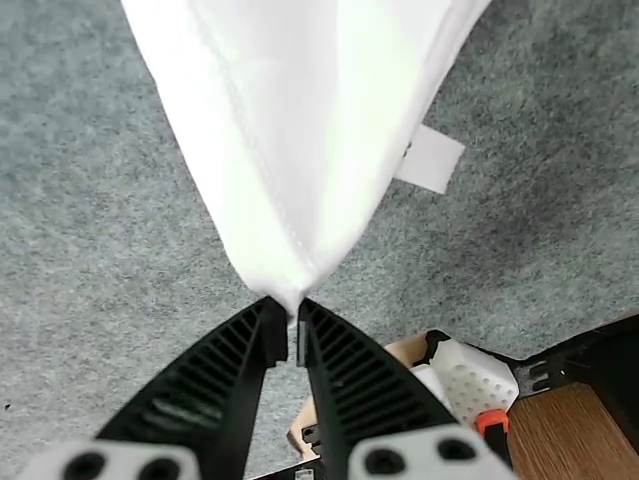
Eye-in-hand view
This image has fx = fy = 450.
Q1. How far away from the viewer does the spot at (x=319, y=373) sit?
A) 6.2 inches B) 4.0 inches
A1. B) 4.0 inches

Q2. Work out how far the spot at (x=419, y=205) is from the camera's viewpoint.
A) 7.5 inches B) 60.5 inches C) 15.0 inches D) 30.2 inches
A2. A) 7.5 inches

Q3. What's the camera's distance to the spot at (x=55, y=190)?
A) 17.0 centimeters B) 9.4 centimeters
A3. A) 17.0 centimeters

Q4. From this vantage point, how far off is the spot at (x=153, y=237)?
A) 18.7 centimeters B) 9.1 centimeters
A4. A) 18.7 centimeters

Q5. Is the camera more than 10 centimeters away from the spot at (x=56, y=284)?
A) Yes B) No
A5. A) Yes

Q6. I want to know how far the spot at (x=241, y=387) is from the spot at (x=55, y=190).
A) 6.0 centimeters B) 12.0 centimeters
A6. B) 12.0 centimeters

